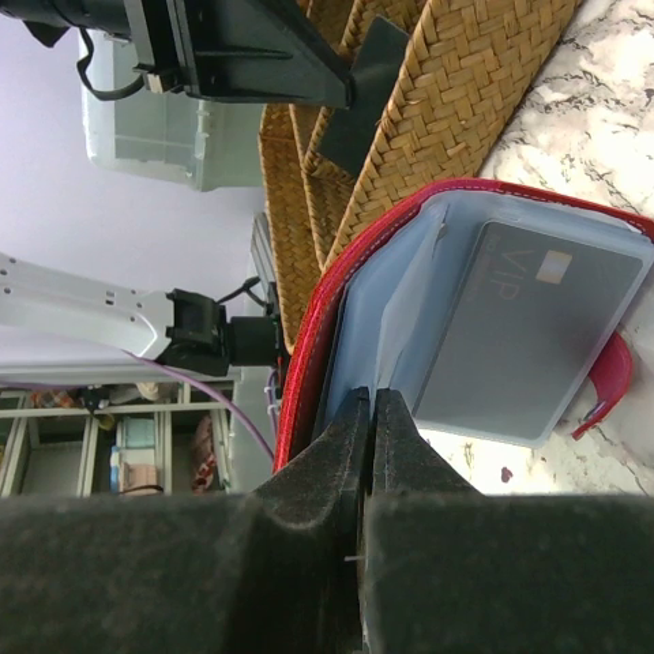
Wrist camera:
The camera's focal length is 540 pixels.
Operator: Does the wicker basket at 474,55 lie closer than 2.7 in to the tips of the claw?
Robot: nope
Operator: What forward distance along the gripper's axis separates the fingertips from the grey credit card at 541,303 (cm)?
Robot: It's 3.6 cm.
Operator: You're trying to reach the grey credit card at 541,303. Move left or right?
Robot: Looks like right.
